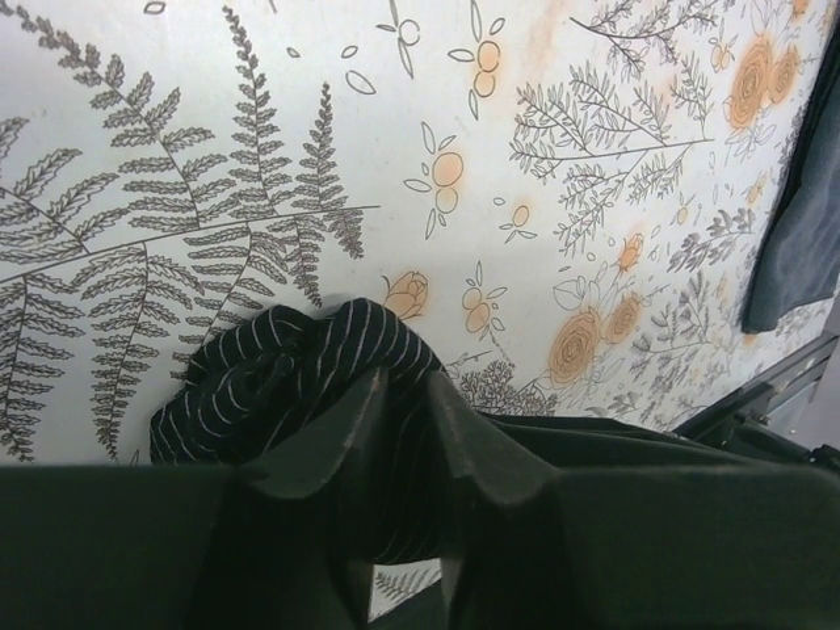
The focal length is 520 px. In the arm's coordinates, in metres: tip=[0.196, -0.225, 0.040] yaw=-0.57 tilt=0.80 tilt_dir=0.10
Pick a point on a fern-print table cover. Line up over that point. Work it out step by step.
Fern-print table cover: pixel (546, 177)
Spot straight below the gripper: (404, 382)
Error right in the image ~ 0.088 m
Error up in the image ~ 0.047 m
Image right, in the arm's axes = (cos(yaw), sin(yaw)) = (cos(-0.57), sin(-0.57)) = (0.842, -0.540)
Image up, in the arm's axes = (-sin(yaw), cos(yaw)) = (0.540, 0.842)
Move = error right * image right + error up * image up = 0.088 * (0.842, -0.540) + 0.047 * (0.540, 0.842) = (0.099, -0.008) m
Goal = tip + move = (0.196, -0.225) + (0.099, -0.008) = (0.295, -0.233) m
Distance to move = sqrt(0.099**2 + (-0.008)**2) = 0.099 m
Lined up already (within 0.02 m)? 0.099 >= 0.02, so no
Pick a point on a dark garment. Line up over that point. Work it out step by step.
Dark garment: pixel (797, 268)
Spot straight below the gripper: (404, 382)
Error right in the image ~ 0.378 m
Error up in the image ~ -0.043 m (measured in the arm's xy plane; from this camera angle, the point appears above the landing spot)
Image right, in the arm's axes = (cos(yaw), sin(yaw)) = (cos(-0.57), sin(-0.57)) = (0.842, -0.540)
Image up, in the arm's axes = (-sin(yaw), cos(yaw)) = (0.540, 0.842)
Move = error right * image right + error up * image up = 0.378 * (0.842, -0.540) + (-0.043) * (0.540, 0.842) = (0.295, -0.240) m
Goal = tip + move = (0.196, -0.225) + (0.295, -0.240) = (0.491, -0.465) m
Distance to move = sqrt(0.295**2 + (-0.240)**2) = 0.380 m
Lined up already (within 0.02 m)? 0.380 >= 0.02, so no
